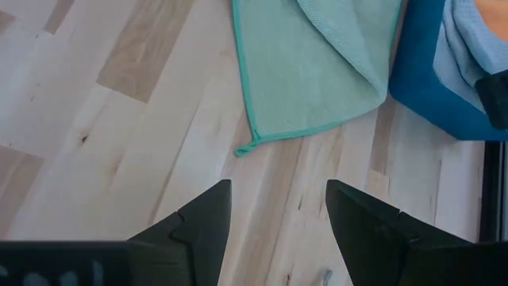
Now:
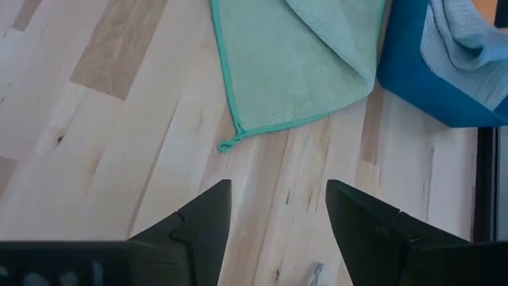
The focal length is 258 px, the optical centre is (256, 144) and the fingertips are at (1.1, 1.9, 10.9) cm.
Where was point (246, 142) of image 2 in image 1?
[262, 148]
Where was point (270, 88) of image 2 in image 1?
[286, 96]
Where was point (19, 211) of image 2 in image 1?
[43, 208]
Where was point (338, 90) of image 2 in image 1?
[351, 100]
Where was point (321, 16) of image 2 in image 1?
[337, 27]
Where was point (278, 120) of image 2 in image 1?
[292, 127]
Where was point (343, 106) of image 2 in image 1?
[355, 116]
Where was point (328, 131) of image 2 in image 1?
[340, 140]
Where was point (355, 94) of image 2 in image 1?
[367, 105]
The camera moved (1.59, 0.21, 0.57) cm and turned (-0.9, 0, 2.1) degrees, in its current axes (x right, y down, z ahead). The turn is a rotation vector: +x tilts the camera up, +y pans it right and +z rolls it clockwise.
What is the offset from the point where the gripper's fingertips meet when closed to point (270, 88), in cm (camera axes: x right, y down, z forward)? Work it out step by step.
Same point in image 1: (286, 96)
Lens distortion: small
With the camera's turn undone = (286, 96) rotated by (0.9, 0, -2.1) degrees = (284, 91)
Shift in x = 284 - 270 = 14 px
Pixels from centre = 284 - 256 = 28 px
Depth = (focal length * move right - pixels from centre * move ahead) / shift = (258 * 1.59 - 28 * 0.57) / 14 = (410.22 - 15.96) / 14 = 394.26 / 14 = 28.2 cm
Right of the camera = (x - centre x) * depth / focal length = (270 - 256) * 28.2 / 258 = 1.5 cm
Down from the camera = (y - centre y) * depth / focal length = (88 - 144) * 28.2 / 258 = -6.1 cm
Offset = (right, down, depth) - fingertips = (1.5, -6.1, 28.2) - (1.1, 1.9, 10.9) = (0.4, -8.0, 17.3) cm
Would closing now pinch that exact spot? no
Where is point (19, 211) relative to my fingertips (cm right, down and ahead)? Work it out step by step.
Same point in image 1: (43, 208)
Lens distortion: small
With the camera's turn undone = (43, 208) rotated by (0.9, 0, -2.1) degrees = (46, 211)
Shift in x = 46 - 19 = 27 px
Pixels from centre = 46 - 256 = -210 px
Depth = (focal length * move right - pixels from centre * move ahead) / shift = (258 * 1.59 - (-210) * 0.57) / 27 = (410.22 - (-119.7)) / 27 = 529.92 / 27 = 19.6 cm
Right of the camera ≈ -18.2 cm
Down from the camera ≈ 5.2 cm
Offset = (right, down, depth) - fingertips = (-18.2, 5.2, 19.6) - (1.1, 1.9, 10.9) = (-19.3, 3.3, 8.7) cm
Would closing now pinch that exact spot? no
